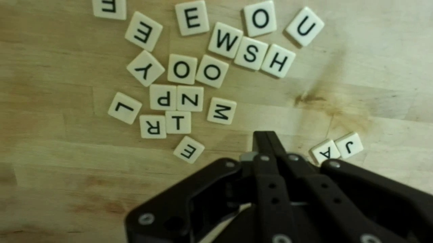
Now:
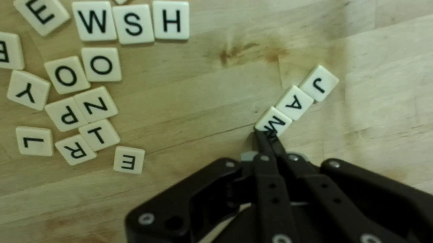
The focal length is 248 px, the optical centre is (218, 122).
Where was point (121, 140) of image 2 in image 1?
[191, 132]
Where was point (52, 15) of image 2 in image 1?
[198, 25]
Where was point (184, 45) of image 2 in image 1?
[275, 80]
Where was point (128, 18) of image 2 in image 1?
[250, 48]
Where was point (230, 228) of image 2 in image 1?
on the gripper
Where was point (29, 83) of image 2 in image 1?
[150, 64]
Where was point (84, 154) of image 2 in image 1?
[157, 133]
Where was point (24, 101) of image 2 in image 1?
[138, 75]
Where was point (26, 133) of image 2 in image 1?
[122, 99]
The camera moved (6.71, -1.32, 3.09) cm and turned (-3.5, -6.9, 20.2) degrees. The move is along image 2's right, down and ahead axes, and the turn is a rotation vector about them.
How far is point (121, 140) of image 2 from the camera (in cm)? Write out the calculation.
Same point in image 1: (191, 132)
Lens distortion: small
Corrected for the turn = (191, 132) rotated by (3.5, 6.9, -20.2) degrees = (223, 121)
Parallax in x = 223 - 121 = 102 px
Pixels from centre = 223 - 218 = 5 px
Depth = (focal length * move right - pixels from centre * move ahead) / parallax = (248 * 6.71 - 5 * 3.09) / 102 = (1664.08 - 15.45) / 102 = 1648.63 / 102 = 16.2 cm
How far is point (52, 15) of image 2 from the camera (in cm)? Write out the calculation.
Same point in image 1: (198, 25)
Lens distortion: small
Corrected for the turn = (198, 25) rotated by (3.5, 6.9, -20.2) degrees = (192, 16)
Parallax in x = 192 - 52 = 140 px
Pixels from centre = 192 - 218 = -26 px
Depth = (focal length * move right - pixels from centre * move ahead) / parallax = (248 * 6.71 - (-26) * 3.09) / 140 = (1664.08 - (-80.34)) / 140 = 1744.42 / 140 = 12.5 cm
